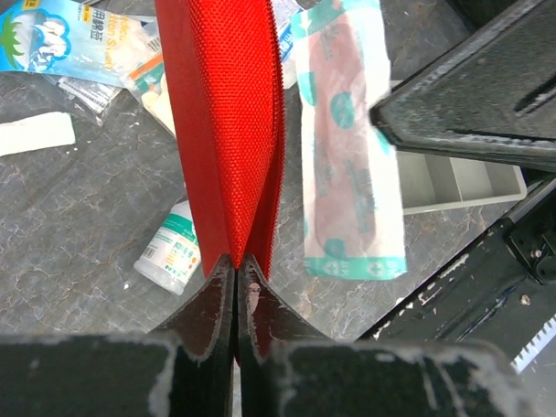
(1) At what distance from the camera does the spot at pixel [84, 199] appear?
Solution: 33.4 centimetres
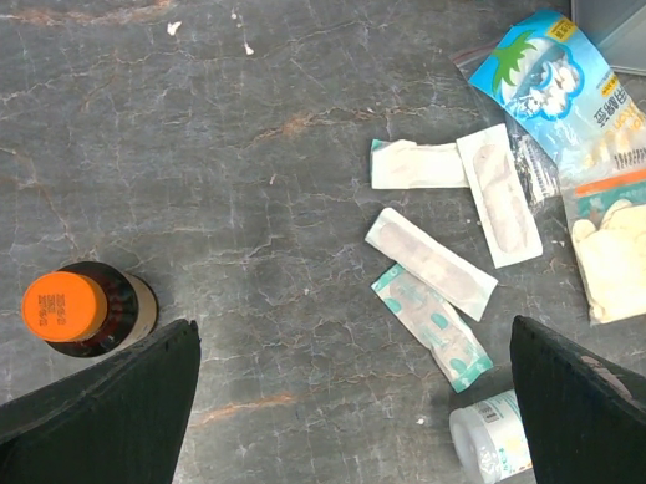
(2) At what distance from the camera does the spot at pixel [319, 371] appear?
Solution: 32.3 centimetres
